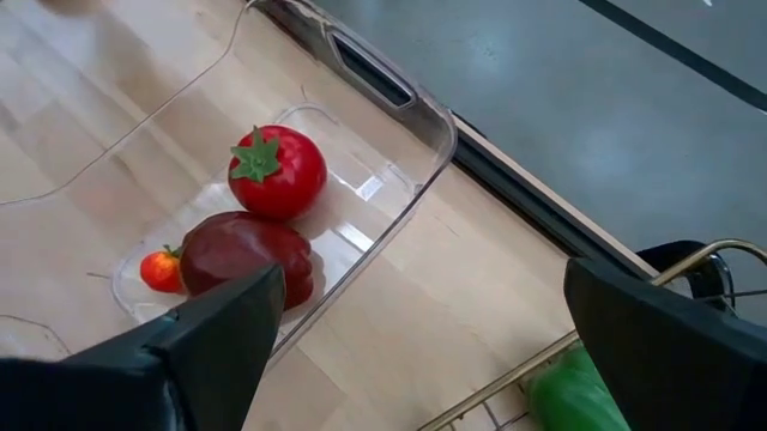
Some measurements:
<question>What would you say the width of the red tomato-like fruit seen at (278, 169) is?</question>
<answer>Measured across, the red tomato-like fruit seen at (278, 169) comes to 6.6 centimeters.</answer>
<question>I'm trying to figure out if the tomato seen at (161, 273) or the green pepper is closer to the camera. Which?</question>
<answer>Of the tomato seen at (161, 273) and the green pepper, the camera is closer to the green pepper.</answer>
